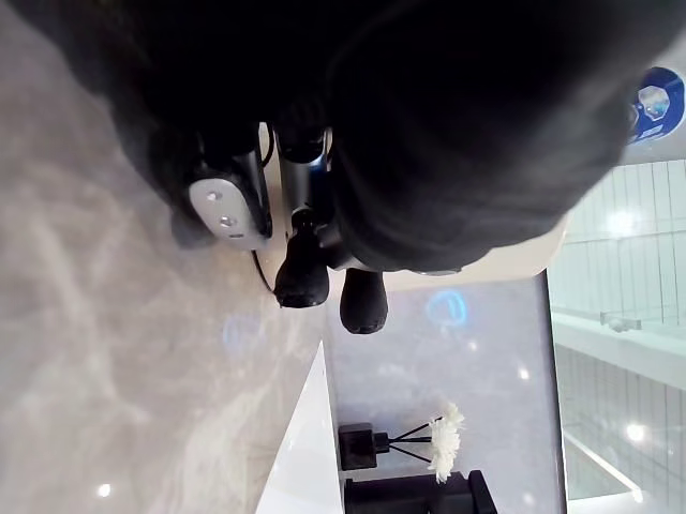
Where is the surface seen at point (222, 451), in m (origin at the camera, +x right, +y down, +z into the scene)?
(-0.040, 0.056, 0.099)

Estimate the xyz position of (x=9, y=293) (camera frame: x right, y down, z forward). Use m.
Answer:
(-0.047, 0.003, 0.043)

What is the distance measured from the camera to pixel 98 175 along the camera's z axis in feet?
0.201

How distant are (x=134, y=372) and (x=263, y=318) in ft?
0.251

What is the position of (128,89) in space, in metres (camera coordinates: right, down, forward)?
(-0.048, -0.039, 0.069)

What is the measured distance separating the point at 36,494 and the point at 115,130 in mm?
66

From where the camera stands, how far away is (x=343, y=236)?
0.251 ft

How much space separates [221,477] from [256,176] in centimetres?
9.2

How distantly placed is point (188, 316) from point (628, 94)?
0.094 metres

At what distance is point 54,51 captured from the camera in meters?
0.053

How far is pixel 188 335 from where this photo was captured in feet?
0.268

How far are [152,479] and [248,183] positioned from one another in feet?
0.244

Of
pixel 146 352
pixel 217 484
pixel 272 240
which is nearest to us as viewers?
pixel 146 352

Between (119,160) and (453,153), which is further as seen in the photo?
(119,160)

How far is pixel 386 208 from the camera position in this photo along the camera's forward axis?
60 mm

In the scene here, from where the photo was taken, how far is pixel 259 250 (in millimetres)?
158

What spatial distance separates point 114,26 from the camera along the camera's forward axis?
0.204 feet

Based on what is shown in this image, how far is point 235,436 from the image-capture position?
0.108 m

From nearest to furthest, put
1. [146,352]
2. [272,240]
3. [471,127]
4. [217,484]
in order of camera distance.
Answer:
[471,127] < [146,352] < [217,484] < [272,240]

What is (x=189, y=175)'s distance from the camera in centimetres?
8.6

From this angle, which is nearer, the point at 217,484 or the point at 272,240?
the point at 217,484

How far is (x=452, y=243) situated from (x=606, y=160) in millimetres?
26
